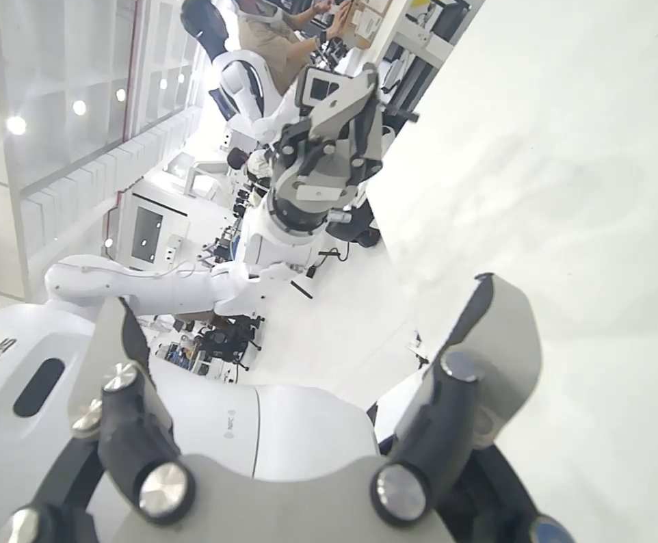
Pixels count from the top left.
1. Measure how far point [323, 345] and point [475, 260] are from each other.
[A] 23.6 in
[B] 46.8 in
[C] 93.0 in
[C]
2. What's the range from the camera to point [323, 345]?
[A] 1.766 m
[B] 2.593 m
[B]
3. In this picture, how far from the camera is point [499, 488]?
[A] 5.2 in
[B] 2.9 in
[B]
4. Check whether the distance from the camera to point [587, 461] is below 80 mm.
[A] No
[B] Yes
[A]
